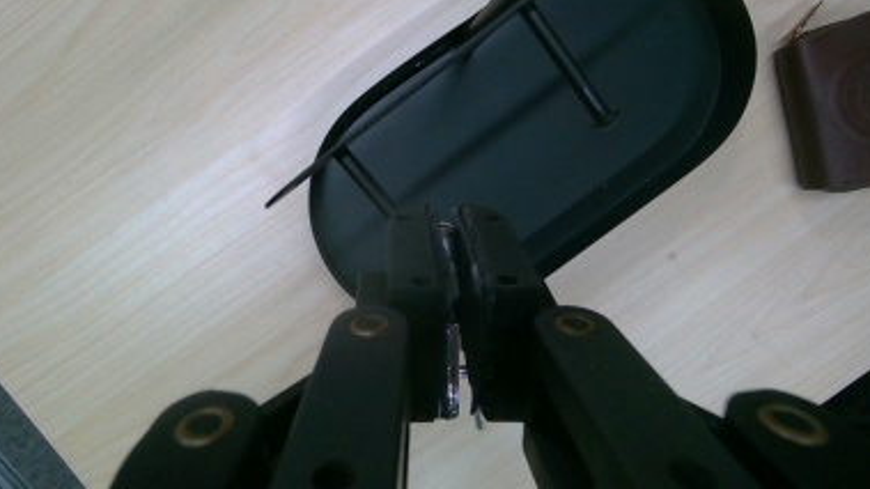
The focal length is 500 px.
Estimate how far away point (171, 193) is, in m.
0.316
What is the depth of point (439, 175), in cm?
32.1
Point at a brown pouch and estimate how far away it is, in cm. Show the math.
Location: (832, 58)
Edge pixels: (828, 26), (828, 189)
Size in the image = 189 - 26 = 163 px
Actual size ≈ 10.0 cm
Depth = focal length × actual size / size in the image = 500 × 10.0 / 163 = 30.7 cm
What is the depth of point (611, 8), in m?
0.316
